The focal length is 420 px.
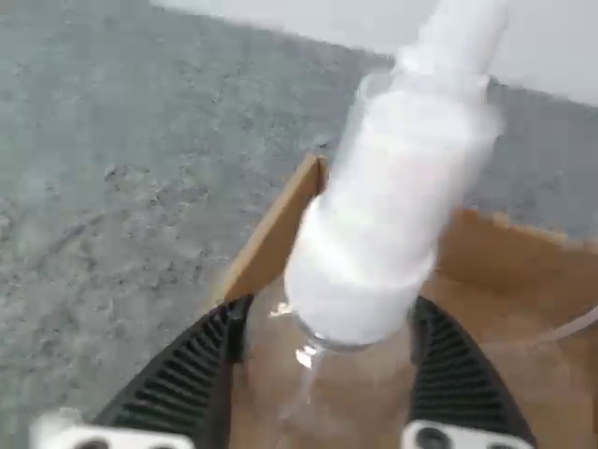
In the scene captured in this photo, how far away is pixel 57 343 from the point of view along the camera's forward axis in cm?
18.4

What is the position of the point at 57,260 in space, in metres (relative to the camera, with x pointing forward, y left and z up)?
(0.207, 0.123, -0.017)

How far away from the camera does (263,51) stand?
1.112 ft

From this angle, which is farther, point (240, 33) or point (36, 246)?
point (240, 33)

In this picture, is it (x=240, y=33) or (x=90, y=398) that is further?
(x=240, y=33)

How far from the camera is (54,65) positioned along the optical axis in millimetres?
303

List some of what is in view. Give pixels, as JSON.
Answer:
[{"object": "held bottle", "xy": [319, 398]}, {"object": "cardboard box", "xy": [271, 234]}]

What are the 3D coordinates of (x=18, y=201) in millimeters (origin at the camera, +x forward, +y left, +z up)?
(226, 155, 13)

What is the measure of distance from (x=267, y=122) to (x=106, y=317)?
0.17 meters

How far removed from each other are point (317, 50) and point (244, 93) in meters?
0.08

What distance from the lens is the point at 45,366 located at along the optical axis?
0.18 m

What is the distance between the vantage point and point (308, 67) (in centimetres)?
33.5

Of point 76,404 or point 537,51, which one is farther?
point 537,51

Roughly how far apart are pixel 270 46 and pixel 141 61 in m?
0.10

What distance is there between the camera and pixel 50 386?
17.4 centimetres

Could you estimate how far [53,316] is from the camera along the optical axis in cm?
19.1

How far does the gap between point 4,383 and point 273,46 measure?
28.9 centimetres

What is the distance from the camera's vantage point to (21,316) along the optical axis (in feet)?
0.62
